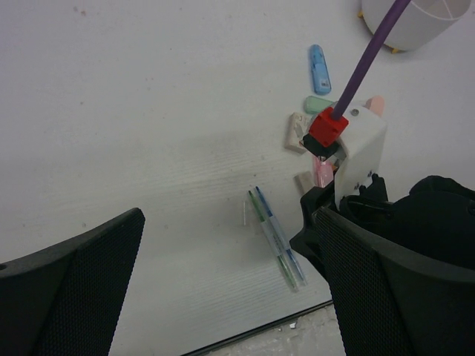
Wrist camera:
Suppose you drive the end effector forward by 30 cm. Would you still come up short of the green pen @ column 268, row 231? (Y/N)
N

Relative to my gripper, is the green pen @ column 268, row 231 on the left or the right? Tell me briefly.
My answer: right.

